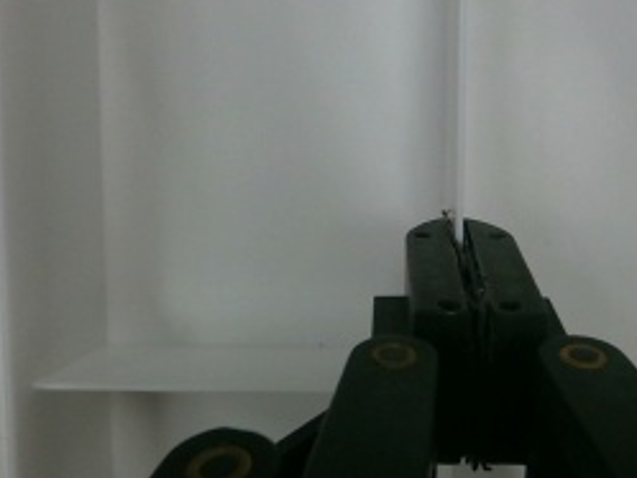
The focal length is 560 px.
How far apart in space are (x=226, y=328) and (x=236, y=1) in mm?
87

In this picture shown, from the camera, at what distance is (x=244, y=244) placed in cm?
15.8

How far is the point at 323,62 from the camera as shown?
149 millimetres

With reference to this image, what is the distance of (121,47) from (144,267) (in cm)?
5.7

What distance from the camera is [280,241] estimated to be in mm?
156

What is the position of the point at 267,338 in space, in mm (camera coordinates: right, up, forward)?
(-13, -27, 154)

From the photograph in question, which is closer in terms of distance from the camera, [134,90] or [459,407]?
[459,407]

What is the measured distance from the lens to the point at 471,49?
14.3 centimetres

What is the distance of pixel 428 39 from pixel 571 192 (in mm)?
56

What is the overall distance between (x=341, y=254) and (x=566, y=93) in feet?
0.24

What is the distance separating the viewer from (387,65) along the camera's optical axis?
14.7cm

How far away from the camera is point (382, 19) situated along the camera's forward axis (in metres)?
0.14

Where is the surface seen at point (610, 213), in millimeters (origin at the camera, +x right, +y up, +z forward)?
(80, 7, 142)

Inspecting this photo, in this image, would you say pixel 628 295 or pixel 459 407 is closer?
pixel 459 407

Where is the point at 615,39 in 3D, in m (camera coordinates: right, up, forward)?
(0.079, 0.053, 0.137)

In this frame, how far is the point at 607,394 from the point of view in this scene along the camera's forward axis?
0.206 feet

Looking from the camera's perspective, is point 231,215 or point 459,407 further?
point 231,215

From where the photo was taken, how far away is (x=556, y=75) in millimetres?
140

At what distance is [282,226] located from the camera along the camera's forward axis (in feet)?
0.51

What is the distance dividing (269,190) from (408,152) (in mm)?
39
